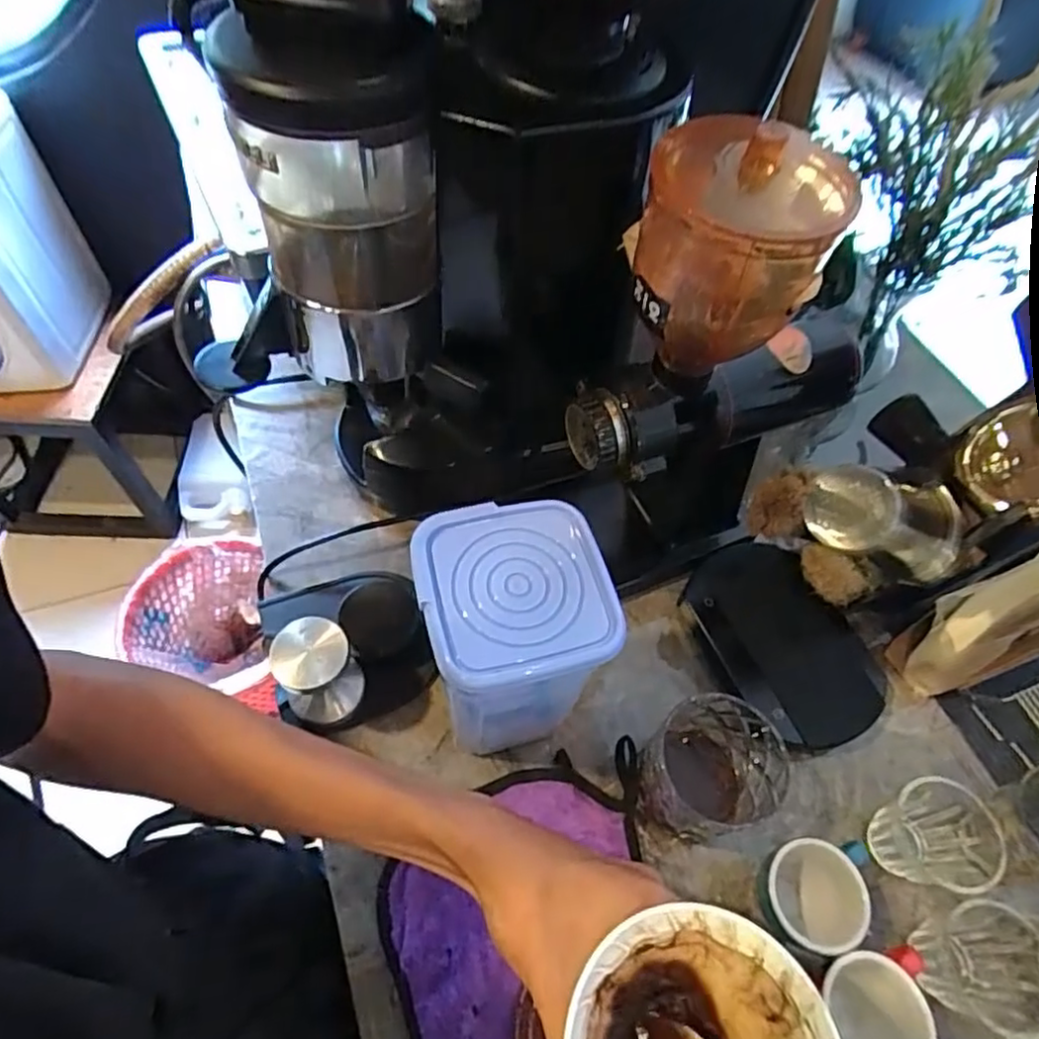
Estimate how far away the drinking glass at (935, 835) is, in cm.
45.7
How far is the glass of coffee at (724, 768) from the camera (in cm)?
45.8
